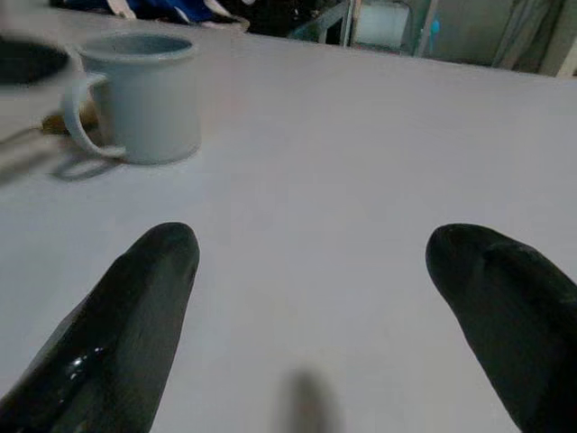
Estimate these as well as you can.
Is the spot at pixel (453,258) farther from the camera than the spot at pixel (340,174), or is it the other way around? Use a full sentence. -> Between the spot at pixel (453,258) and the spot at pixel (340,174), the greater distance from the camera belongs to the spot at pixel (340,174).
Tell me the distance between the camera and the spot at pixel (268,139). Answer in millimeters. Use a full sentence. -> In camera coordinates, the spot at pixel (268,139) has a depth of 330 mm.
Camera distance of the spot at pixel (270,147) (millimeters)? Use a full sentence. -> Measured from the camera, the spot at pixel (270,147) is 316 mm away.
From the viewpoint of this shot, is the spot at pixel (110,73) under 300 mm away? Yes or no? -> yes
